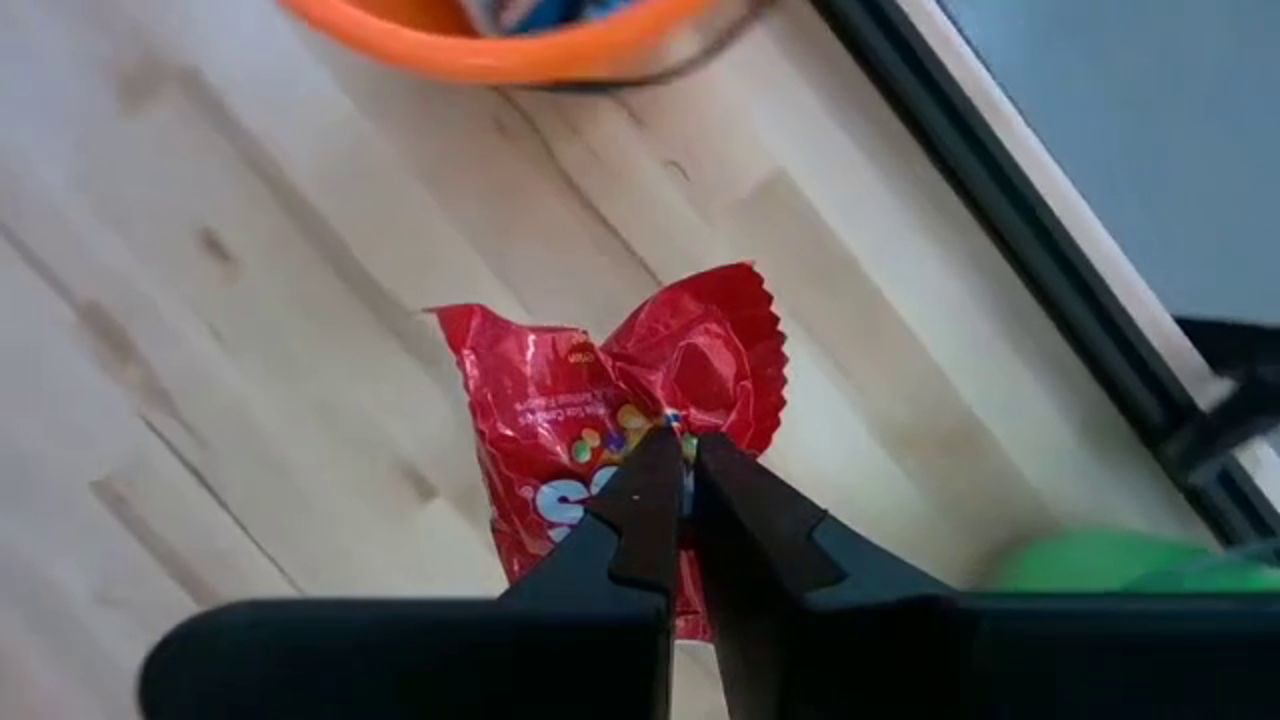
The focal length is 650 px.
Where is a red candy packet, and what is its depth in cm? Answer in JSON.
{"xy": [571, 397], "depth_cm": 11.1}
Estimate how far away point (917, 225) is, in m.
0.29
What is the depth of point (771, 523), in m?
0.07
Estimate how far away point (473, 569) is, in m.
0.31
